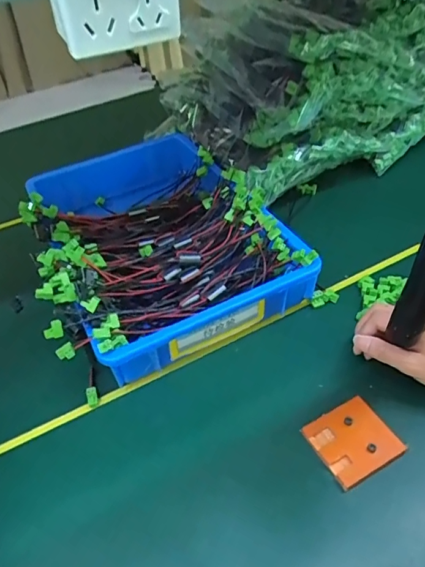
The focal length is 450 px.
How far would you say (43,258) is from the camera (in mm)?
546

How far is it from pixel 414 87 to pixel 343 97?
0.620 ft

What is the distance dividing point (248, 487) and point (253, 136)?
481 mm

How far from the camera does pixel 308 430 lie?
474 millimetres

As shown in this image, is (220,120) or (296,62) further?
(220,120)

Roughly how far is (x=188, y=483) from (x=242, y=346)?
174 mm

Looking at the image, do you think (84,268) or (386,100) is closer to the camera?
(84,268)

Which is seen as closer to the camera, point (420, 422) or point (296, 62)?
point (420, 422)

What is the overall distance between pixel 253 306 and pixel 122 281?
0.16m

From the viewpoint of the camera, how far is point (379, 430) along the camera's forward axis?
1.527ft

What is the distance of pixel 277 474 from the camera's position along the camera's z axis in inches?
18.23

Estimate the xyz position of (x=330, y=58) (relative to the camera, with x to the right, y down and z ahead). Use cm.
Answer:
(15.8, -29.9, 60.5)

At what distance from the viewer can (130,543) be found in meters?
0.42

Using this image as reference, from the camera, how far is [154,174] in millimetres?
811

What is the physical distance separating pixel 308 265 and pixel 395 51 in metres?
0.37

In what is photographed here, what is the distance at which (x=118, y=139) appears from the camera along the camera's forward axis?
37.68 inches

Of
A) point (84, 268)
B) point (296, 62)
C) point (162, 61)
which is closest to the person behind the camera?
point (84, 268)

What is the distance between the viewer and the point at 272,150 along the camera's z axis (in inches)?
27.49

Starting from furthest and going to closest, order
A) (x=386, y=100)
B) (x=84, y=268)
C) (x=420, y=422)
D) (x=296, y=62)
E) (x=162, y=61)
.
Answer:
(x=162, y=61), (x=386, y=100), (x=296, y=62), (x=84, y=268), (x=420, y=422)

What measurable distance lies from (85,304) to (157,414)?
14.9cm

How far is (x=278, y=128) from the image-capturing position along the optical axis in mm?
643

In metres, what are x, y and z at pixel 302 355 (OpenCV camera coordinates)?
(0.109, 0.087, 0.550)

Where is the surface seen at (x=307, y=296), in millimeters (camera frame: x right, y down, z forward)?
(126, 17, 602)
